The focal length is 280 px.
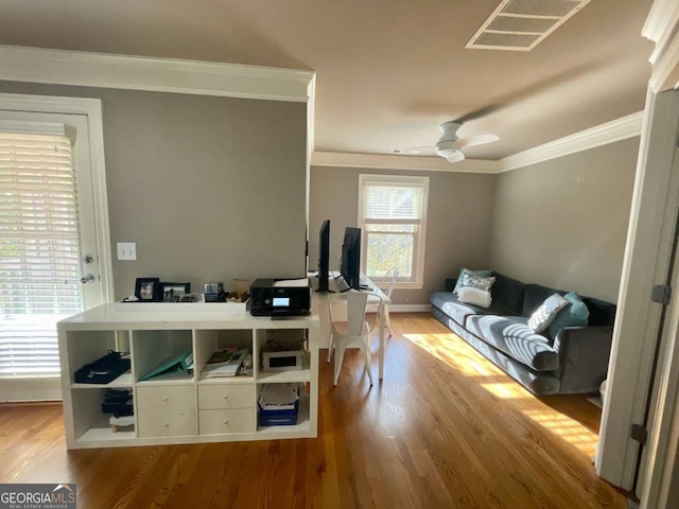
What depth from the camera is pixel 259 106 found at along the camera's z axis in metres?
1.97

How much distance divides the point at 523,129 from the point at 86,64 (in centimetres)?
371

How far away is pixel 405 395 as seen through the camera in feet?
7.52

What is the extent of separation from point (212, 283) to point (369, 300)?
1.25 m

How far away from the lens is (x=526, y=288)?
346 cm

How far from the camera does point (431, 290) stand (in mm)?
4570

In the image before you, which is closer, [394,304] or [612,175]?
[612,175]

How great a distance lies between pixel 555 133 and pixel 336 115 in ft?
7.75

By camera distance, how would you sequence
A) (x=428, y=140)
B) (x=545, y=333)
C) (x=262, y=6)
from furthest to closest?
(x=428, y=140)
(x=545, y=333)
(x=262, y=6)

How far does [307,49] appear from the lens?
166 cm

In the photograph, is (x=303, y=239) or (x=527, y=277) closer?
(x=303, y=239)

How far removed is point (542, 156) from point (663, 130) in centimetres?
247

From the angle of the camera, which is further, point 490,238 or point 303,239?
point 490,238

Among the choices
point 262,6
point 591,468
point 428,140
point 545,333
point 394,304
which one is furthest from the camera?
point 394,304

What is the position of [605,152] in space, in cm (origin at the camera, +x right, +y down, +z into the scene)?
(265, -102, 283)

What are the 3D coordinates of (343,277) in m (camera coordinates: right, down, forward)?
(0.04, 0.24, 2.93)

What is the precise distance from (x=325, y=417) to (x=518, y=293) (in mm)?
2885

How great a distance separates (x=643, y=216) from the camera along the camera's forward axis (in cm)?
141

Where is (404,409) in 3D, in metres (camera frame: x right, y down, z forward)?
(0.48, 1.15, 2.11)

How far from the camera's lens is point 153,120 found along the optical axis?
192 cm

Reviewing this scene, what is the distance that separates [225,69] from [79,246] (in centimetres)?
156

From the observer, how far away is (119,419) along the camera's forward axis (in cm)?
171

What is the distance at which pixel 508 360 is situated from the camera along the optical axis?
262 centimetres
